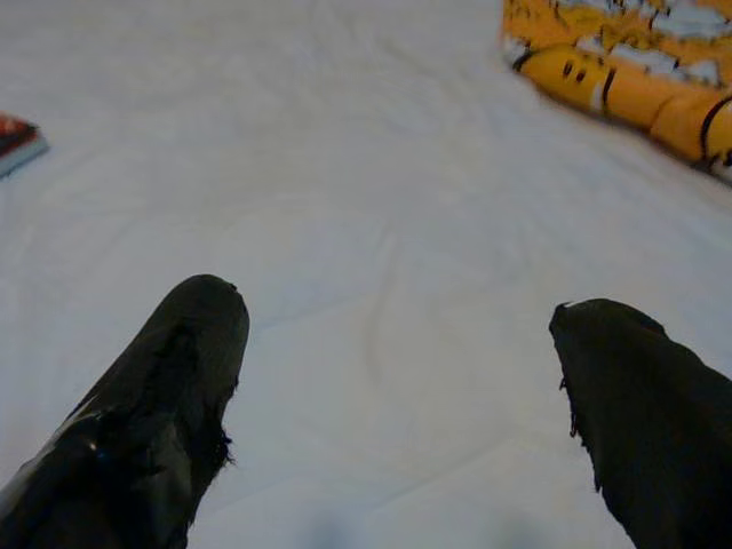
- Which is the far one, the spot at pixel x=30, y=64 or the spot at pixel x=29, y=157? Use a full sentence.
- Checking the spot at pixel x=30, y=64 against the spot at pixel x=29, y=157, the farther from the camera turns out to be the spot at pixel x=30, y=64.
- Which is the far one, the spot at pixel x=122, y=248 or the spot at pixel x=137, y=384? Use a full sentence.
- Checking the spot at pixel x=122, y=248 against the spot at pixel x=137, y=384, the farther from the camera turns out to be the spot at pixel x=122, y=248.
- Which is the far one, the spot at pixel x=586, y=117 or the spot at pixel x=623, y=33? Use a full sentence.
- Checking the spot at pixel x=586, y=117 against the spot at pixel x=623, y=33, the farther from the camera turns out to be the spot at pixel x=623, y=33.
